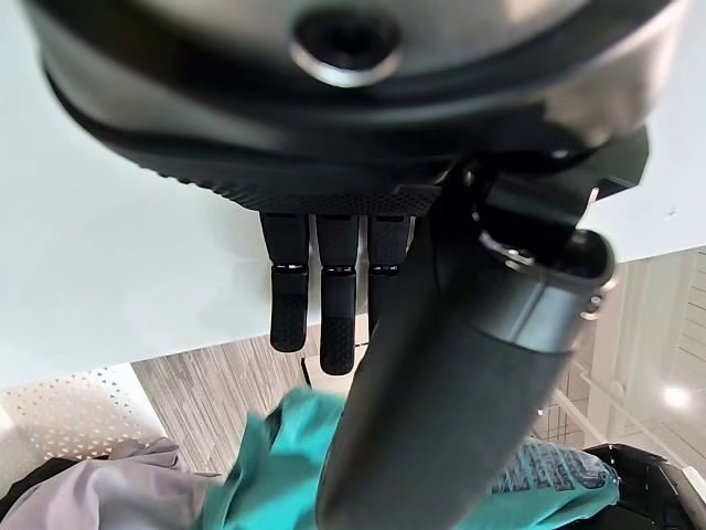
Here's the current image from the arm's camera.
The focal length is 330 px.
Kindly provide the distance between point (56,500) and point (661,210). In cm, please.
Approximately 51.6 centimetres
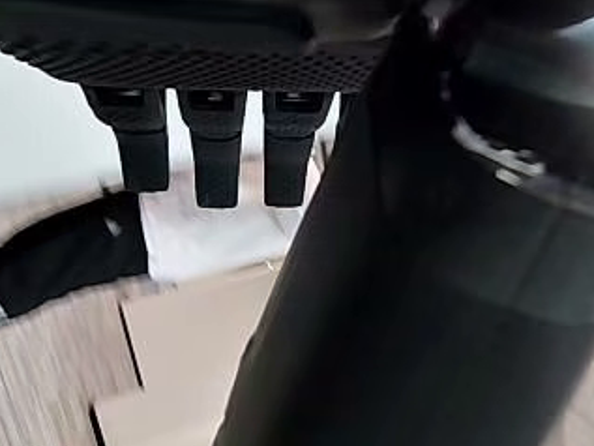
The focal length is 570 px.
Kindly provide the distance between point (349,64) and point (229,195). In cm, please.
Approximately 12.7 centimetres
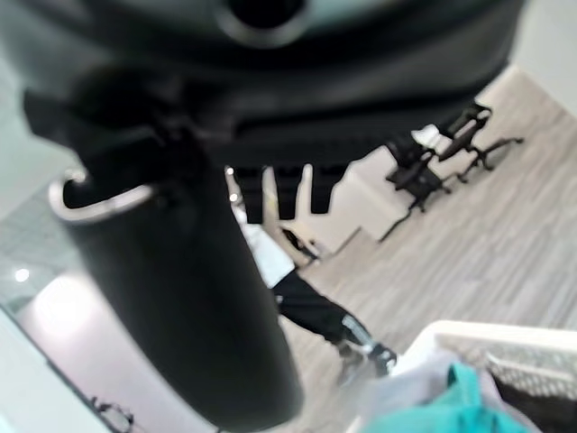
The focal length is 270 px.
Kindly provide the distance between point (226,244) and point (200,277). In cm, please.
Approximately 1.5 centimetres
